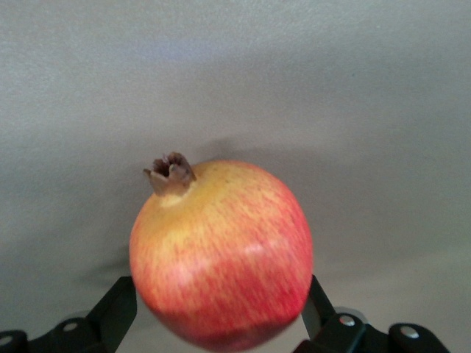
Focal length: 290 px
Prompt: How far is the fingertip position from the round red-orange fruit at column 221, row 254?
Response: 8.4 cm.

